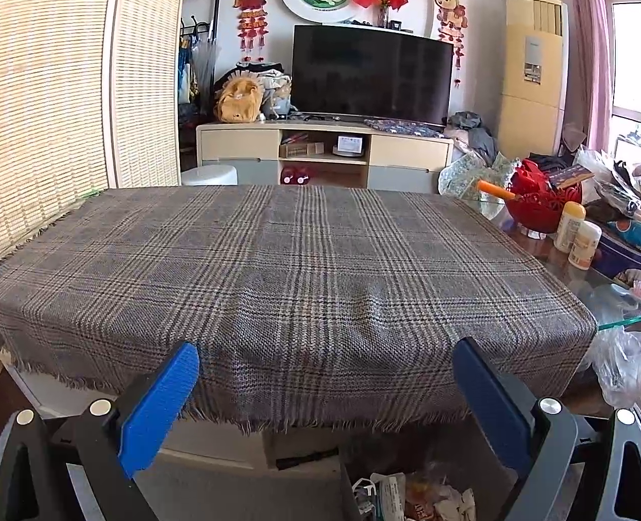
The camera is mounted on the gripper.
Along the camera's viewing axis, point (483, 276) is forty centimetres out.
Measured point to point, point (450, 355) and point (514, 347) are eight centimetres apart.
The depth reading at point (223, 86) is one hundred sixty centimetres.
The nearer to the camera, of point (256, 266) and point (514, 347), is point (514, 347).
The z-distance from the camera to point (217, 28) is one hundred sixty-eight centimetres.
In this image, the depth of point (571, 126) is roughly one hundred forty-five centimetres.
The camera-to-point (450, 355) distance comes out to twenty-eight centimetres.
